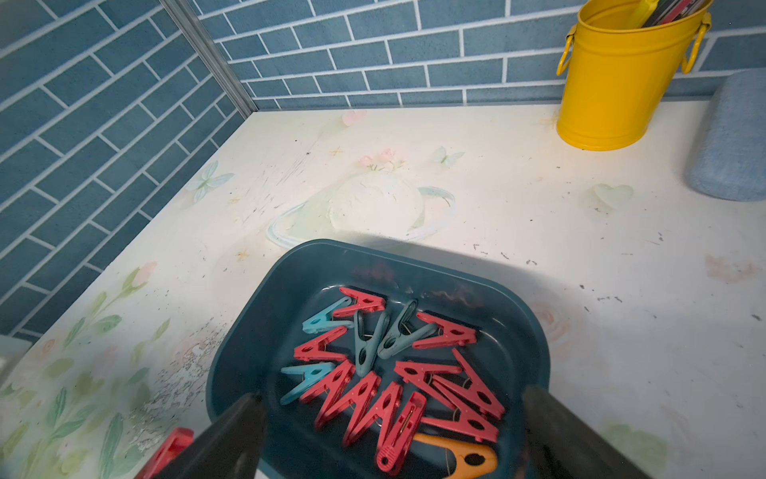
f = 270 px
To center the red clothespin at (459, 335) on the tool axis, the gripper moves 63 millimetres to the right and 83 millimetres down.
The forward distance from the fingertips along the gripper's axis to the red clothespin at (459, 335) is 120 millimetres.
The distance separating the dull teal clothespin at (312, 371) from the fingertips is 190 millimetres.
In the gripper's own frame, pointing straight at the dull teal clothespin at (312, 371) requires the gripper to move down.
